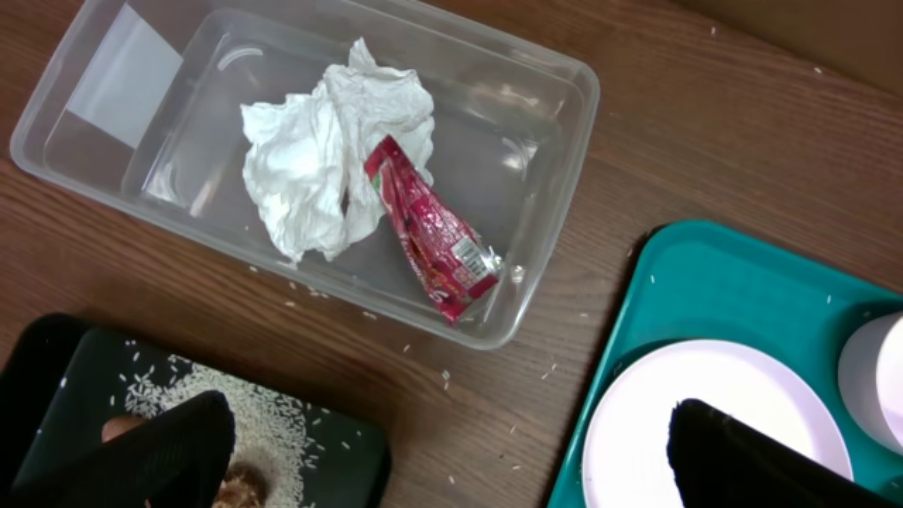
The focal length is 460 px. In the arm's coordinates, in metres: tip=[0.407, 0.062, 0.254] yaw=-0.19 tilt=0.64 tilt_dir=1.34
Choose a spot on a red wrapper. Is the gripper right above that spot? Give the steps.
Red wrapper: at (456, 267)
Where the gripper would land: (442, 363)
Offset right in the image ≈ 0.010 m
Offset up in the image ≈ 0.071 m
Image right, in the arm's axes = (cos(yaw), sin(yaw)) = (cos(-0.19), sin(-0.19)) = (0.982, -0.189)
Image up, in the arm's axes = (-sin(yaw), cos(yaw)) = (0.189, 0.982)
Move = offset right × image right + offset up × image up = 0.010 × (0.982, -0.189) + 0.071 × (0.189, 0.982) = (0.023, 0.068) m
Target = tip + move = (0.407, 0.062) + (0.023, 0.068) = (0.430, 0.130) m
Distance to move = √(0.023² + 0.068²) = 0.072 m
Lined up (within 0.02 m)? 0.072 ≥ 0.02, so no
